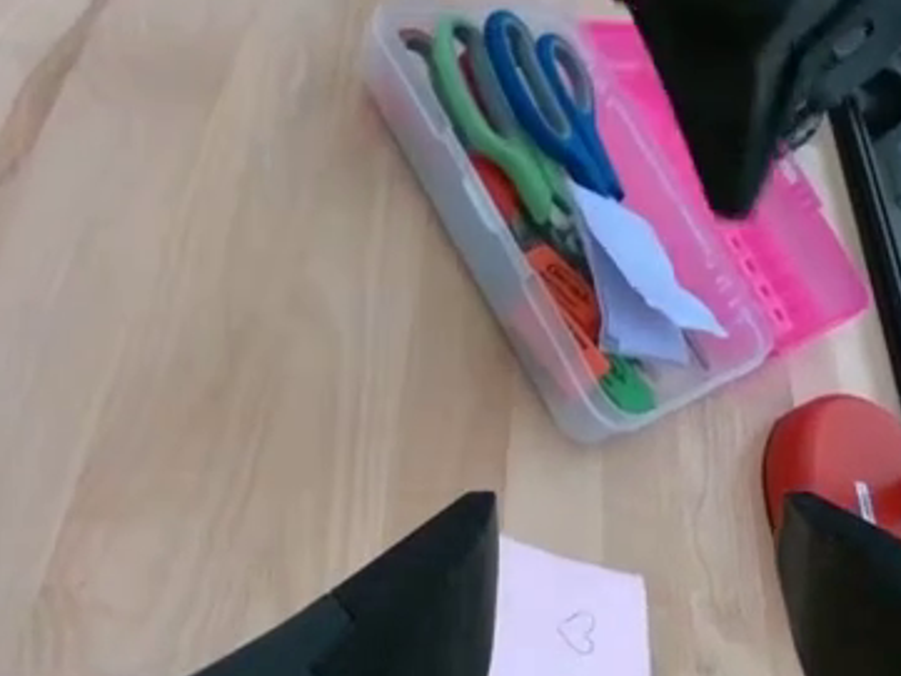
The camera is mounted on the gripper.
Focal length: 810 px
Which way and how far, horizontally and vertically, to line the fingers up with the blue-handled scissors (mm)?
The move is 20 mm left and 60 mm up.
find the forward offset of the blue-handled scissors from the fingertips along the gripper's axis
Report lengths in mm.
About 305 mm.
